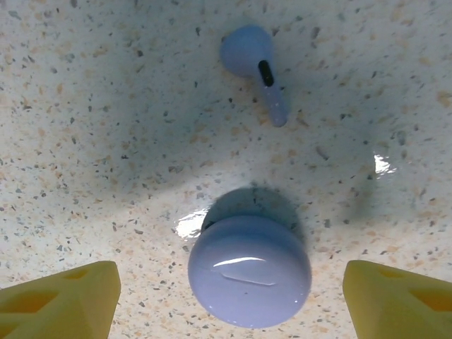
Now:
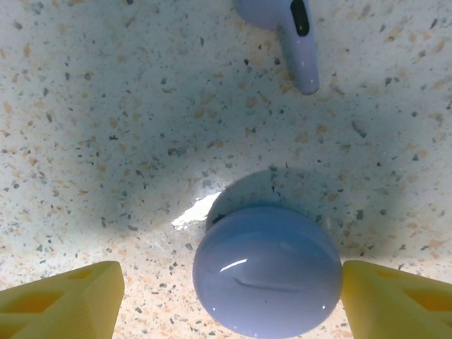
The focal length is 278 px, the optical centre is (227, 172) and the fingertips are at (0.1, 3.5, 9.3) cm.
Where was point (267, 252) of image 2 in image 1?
[250, 252]
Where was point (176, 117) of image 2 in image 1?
[175, 142]
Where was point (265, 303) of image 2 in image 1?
[247, 294]
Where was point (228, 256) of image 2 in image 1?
[217, 255]
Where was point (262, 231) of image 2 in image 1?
[244, 235]
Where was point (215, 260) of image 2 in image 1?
[207, 259]
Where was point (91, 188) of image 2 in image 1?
[105, 198]
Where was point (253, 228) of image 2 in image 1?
[237, 232]
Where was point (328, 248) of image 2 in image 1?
[303, 251]
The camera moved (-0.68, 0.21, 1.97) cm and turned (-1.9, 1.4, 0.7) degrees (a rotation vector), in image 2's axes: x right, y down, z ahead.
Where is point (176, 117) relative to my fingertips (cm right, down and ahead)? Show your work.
In image 1: (175, 142)
Lens distortion: small
With the camera's turn undone = (175, 142) rotated by (1.9, -1.4, -0.7) degrees = (167, 133)
Parallax in y = 133 - 117 = 16 px
Pixels from centre = 133 - 172 = -39 px
Depth = (focal length * move down - pixels from centre * move ahead) / parallax = (278 * 0.21 - (-39) * 1.97) / 16 = (58.38 - (-76.83)) / 16 = 135.21 / 16 = 8.5 cm
Right of the camera = (x - centre x) * depth / focal length = (176 - 227) * 8.5 / 278 = -1.6 cm
Down from the camera = (y - centre y) * depth / focal length = (117 - 172) * 8.5 / 278 = -1.7 cm
From the fingertips = (right, down, depth) - fingertips = (-1.6, -1.7, 8.5) - (0.1, 3.5, 9.3) = (-1.7, -5.2, -0.8) cm
Between the fingers? no
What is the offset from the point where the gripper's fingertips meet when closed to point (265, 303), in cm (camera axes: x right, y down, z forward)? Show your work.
In image 1: (247, 294)
Lens distortion: small
With the camera's turn undone = (247, 294) rotated by (1.9, -1.4, -0.7) degrees = (241, 283)
Parallax in x = 241 - 265 = -24 px
Pixels from centre = 241 - 227 = 14 px
Depth = (focal length * move right - pixels from centre * move ahead) / parallax = (278 * (-0.68) - 14 * 1.97) / (-24) = (-189.04 - 27.58) / (-24) = -216.62 / (-24) = 9.0 cm
Right of the camera = (x - centre x) * depth / focal length = (265 - 227) * 9.0 / 278 = 1.2 cm
Down from the camera = (y - centre y) * depth / focal length = (303 - 172) * 9.0 / 278 = 4.2 cm
From the fingertips = (right, down, depth) - fingertips = (1.2, 4.2, 9.0) - (0.1, 3.5, 9.3) = (1.1, 0.7, -0.3) cm
Between the fingers? yes
